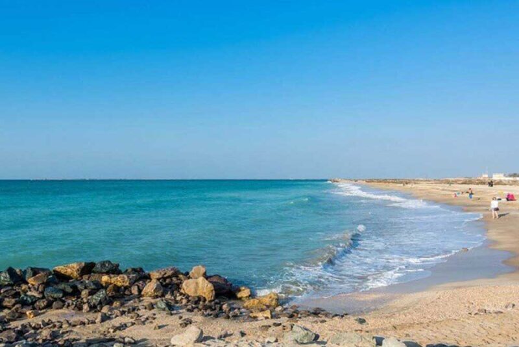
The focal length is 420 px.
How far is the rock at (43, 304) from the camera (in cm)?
1027.3
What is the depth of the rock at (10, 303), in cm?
1027.3
